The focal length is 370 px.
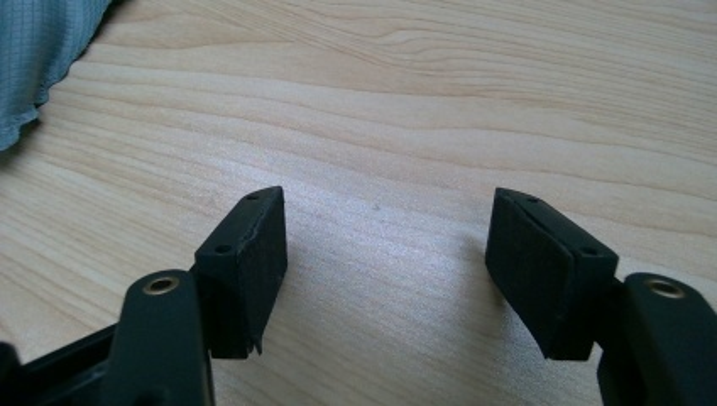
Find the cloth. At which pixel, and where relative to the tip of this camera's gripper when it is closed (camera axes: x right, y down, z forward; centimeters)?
[38, 51], offset (-13.1, -6.7, 2.7)

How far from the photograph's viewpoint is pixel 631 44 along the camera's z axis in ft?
0.500

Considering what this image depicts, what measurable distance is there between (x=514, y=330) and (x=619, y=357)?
3.7 cm

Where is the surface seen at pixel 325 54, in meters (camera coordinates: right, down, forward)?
(-0.013, -0.061, 0.149)

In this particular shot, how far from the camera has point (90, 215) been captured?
11.4 cm

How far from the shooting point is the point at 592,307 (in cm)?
6.6

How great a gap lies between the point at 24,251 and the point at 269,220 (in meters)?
0.085

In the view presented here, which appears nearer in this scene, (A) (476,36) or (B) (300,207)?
(B) (300,207)

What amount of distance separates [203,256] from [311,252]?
47mm

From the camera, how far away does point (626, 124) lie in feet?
0.430

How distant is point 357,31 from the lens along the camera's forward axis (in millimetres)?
156

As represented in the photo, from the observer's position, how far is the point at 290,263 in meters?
0.106

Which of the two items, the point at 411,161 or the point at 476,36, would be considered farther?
the point at 476,36

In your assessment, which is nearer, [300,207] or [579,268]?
[579,268]

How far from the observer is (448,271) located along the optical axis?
10.5 centimetres

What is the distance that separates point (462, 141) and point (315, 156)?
51 millimetres

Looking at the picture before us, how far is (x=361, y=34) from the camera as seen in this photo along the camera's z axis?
0.155 metres

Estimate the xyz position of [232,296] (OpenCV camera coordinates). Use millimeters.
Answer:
(-22, 17, 65)
